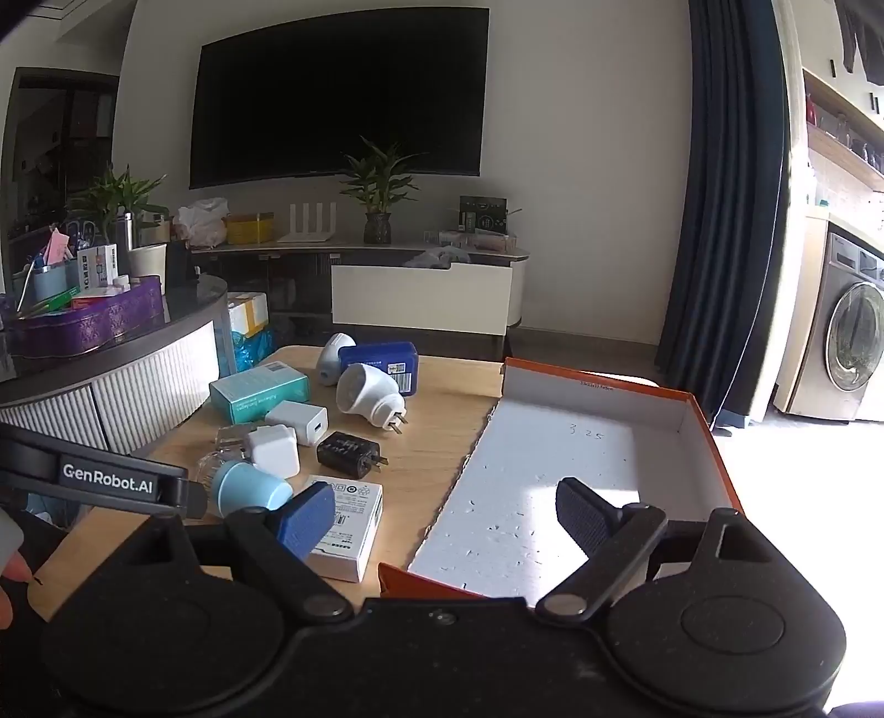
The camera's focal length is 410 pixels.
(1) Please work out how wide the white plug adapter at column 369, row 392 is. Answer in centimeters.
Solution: approx. 5.1 centimeters
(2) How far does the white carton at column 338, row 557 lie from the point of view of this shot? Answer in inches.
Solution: approx. 8.9 inches
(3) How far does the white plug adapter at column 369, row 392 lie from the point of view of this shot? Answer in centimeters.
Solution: approx. 39.8 centimeters
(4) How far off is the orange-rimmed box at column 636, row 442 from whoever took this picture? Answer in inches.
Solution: approx. 16.1 inches
